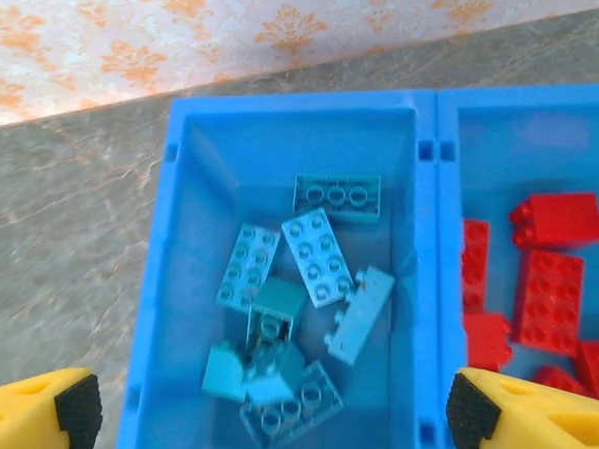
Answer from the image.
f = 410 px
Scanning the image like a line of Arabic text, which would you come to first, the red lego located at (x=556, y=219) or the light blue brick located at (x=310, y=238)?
the red lego
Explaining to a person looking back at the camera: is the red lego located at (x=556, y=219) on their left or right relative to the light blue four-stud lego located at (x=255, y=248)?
left
